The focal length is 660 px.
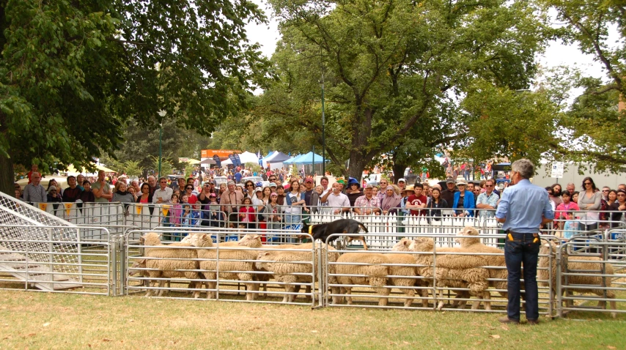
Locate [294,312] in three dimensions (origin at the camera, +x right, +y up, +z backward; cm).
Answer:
(-26, -194, -929)

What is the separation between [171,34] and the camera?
1922cm

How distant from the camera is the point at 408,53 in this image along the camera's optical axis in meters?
28.1

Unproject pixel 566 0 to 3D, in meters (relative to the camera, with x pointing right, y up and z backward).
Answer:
(8.94, 6.17, -23.28)

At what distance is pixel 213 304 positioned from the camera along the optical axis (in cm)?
991

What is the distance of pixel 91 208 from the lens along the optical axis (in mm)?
17953

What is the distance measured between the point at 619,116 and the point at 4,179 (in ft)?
65.9

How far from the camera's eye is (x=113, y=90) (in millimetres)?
20453

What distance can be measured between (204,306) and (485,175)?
48.3 meters

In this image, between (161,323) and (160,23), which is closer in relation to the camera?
(161,323)

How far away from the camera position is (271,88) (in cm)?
2794

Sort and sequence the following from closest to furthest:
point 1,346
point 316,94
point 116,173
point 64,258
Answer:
point 1,346, point 64,258, point 316,94, point 116,173

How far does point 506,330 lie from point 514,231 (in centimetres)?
125

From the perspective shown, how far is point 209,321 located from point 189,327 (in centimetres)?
43

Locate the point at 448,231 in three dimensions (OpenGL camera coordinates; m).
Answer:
(3.20, -1.32, -15.51)

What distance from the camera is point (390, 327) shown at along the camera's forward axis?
325 inches

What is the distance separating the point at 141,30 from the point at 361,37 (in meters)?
10.4

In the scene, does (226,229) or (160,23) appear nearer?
(226,229)

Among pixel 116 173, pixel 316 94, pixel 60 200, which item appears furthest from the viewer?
pixel 116 173

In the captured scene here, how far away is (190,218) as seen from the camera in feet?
50.9

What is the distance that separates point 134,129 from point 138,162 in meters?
5.80

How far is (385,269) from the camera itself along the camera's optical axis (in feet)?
31.3

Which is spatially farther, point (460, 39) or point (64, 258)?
point (460, 39)
